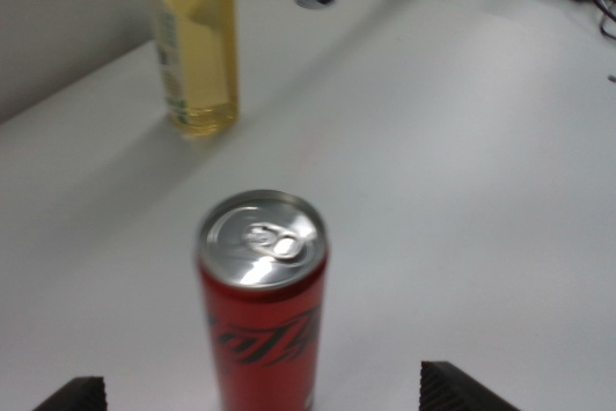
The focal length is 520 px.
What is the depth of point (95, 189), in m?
0.40
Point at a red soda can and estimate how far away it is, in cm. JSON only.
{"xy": [262, 303], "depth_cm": 18.4}
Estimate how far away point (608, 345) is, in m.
0.30
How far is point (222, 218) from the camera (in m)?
0.20
